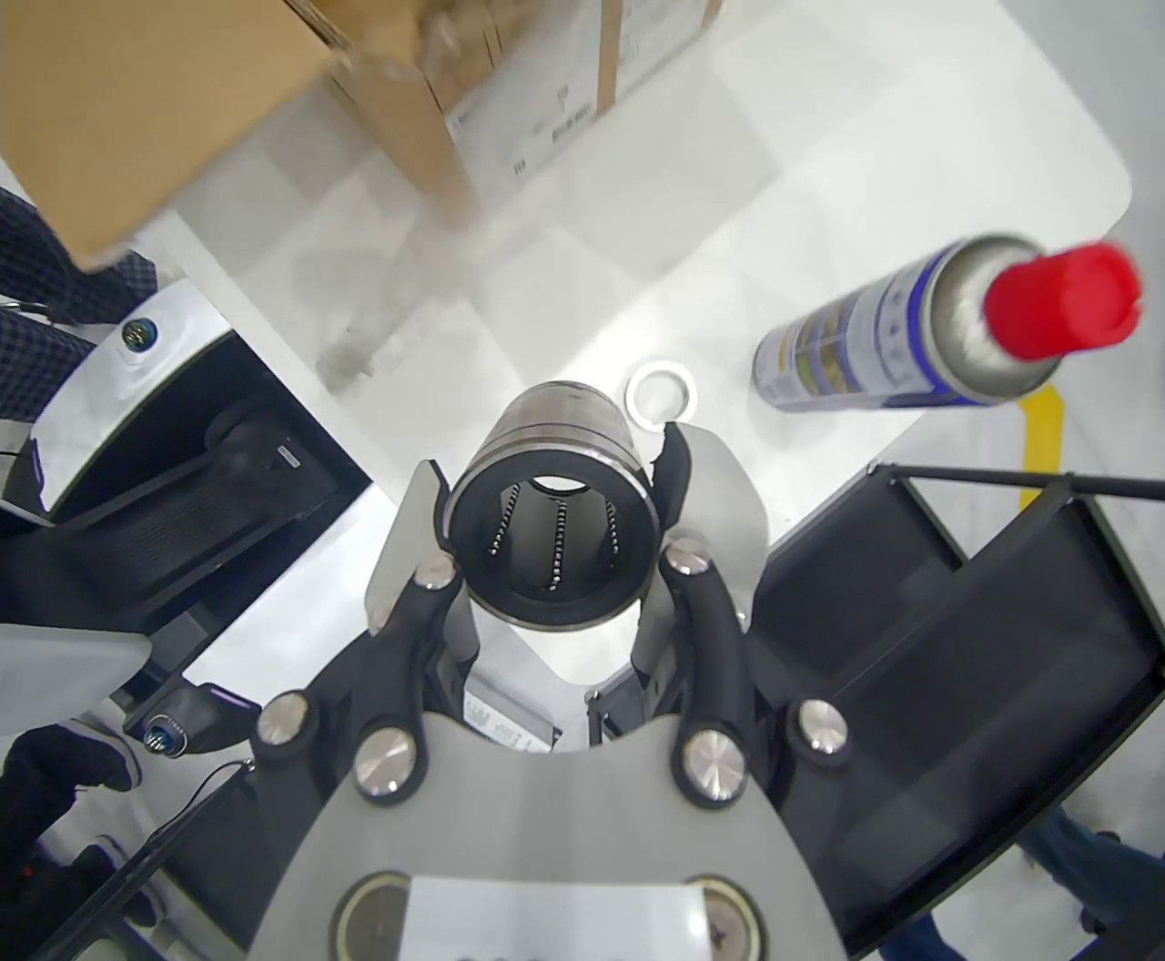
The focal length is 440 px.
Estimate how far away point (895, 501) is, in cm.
79.0
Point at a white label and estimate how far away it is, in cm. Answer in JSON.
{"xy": [455, 919], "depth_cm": 4.2}
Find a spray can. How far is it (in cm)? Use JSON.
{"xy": [977, 321], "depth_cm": 13.3}
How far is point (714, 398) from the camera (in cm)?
30.4
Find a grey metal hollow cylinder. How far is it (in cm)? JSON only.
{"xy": [552, 525], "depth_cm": 13.3}
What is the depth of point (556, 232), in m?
0.300
